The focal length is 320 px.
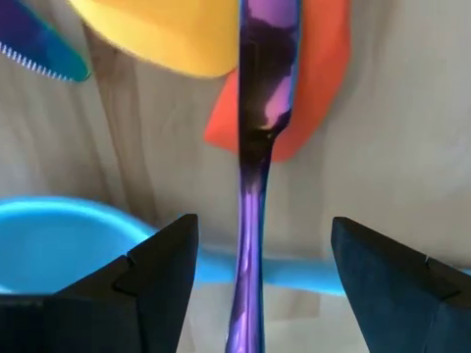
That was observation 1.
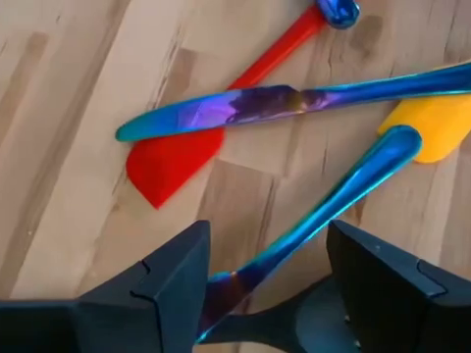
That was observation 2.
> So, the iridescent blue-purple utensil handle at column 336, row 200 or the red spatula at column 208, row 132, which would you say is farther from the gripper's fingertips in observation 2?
red spatula
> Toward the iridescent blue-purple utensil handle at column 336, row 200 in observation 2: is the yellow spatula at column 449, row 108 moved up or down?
down
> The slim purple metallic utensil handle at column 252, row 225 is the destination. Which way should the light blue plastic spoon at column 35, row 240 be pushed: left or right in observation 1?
right
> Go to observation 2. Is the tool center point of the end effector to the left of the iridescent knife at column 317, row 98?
yes
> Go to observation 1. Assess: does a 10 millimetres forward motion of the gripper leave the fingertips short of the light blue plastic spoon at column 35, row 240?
yes
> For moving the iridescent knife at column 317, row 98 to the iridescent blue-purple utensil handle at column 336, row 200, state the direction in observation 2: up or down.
down
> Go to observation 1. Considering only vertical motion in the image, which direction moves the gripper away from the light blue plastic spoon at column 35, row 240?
up
